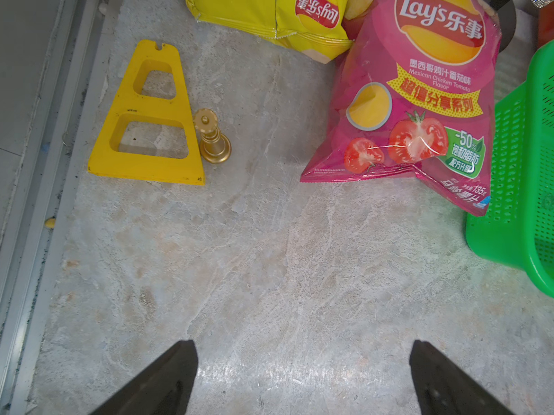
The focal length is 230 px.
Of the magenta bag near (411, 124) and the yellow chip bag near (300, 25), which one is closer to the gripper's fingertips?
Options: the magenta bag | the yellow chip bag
the magenta bag
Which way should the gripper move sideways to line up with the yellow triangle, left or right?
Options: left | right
left
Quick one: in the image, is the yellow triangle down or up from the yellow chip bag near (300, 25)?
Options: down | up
down
